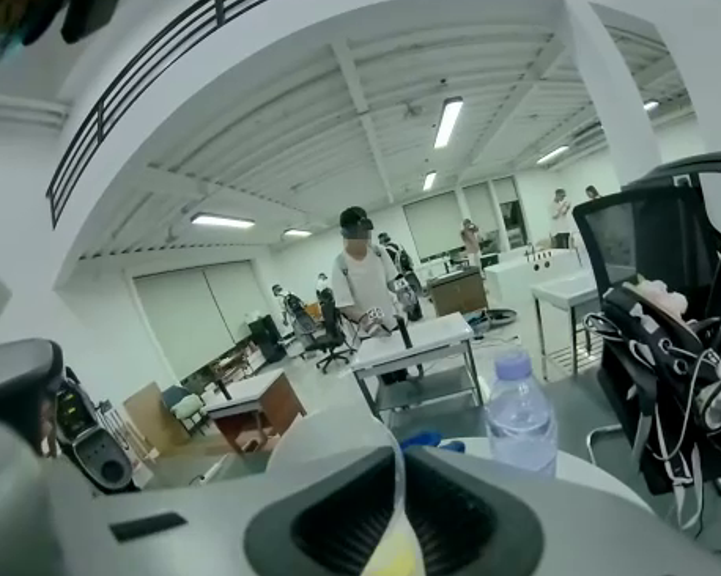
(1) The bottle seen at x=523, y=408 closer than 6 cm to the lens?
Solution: Nope
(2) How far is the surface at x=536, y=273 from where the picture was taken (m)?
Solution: 3.101 m
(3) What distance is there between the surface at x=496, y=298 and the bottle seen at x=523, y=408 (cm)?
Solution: 403.4 cm
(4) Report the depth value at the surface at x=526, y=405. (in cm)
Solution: 14.7 cm
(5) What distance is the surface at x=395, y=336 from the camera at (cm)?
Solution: 150.2 cm
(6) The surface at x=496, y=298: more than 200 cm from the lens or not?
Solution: Yep
